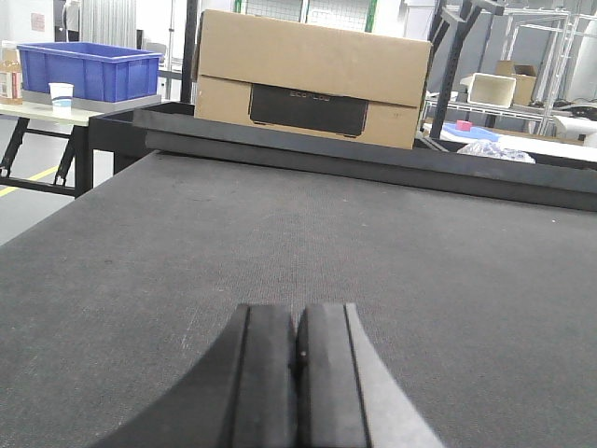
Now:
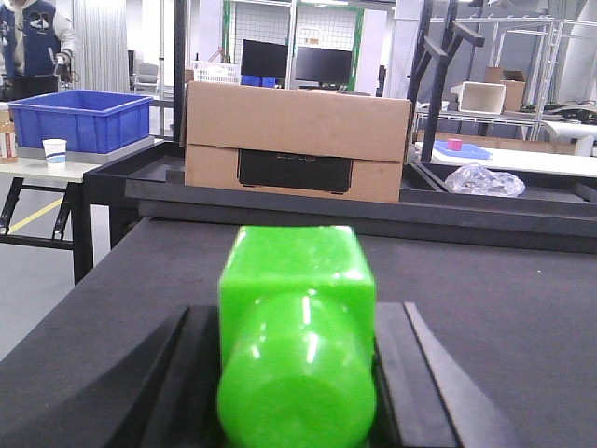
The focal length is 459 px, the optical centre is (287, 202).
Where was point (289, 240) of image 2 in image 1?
moved
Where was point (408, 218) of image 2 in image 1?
[421, 166]
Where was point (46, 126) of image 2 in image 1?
[53, 70]
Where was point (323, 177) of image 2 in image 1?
[336, 119]
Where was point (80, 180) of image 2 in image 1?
[86, 124]
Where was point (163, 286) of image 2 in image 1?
[170, 200]
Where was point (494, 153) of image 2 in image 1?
[503, 137]
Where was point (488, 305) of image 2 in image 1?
[503, 241]
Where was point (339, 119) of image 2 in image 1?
[356, 57]
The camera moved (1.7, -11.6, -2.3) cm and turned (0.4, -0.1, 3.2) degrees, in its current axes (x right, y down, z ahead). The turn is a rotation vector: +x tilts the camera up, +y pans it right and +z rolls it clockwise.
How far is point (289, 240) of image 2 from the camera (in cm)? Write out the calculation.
Same point in image 1: it moved, so can't triangulate
Depth by eye ≈ 10.7 cm
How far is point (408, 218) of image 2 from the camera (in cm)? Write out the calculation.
Same point in image 1: (421, 166)
Lens distortion: small
With the camera's turn undone = (421, 166) rotated by (-0.4, 0.1, -3.2) degrees = (420, 162)
Disparity in y = 162 − 218 = -56 px
Pixels from centre = 162 − 202 = -40 px
Depth = (focal length × move down − pixels from centre × move ahead) / disparity = (459 × (-11.6) − (-40) × (-2.3)) / (-56) = (-5324.4 − 92) / (-56) = -5416.4 / (-56) = 96.7 cm
